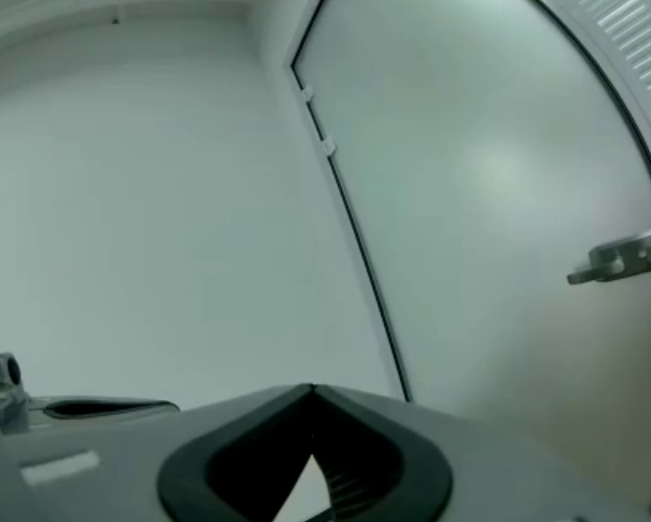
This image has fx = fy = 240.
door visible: yes
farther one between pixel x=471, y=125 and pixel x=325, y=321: pixel x=325, y=321
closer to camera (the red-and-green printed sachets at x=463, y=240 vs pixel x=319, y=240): red-and-green printed sachets not found
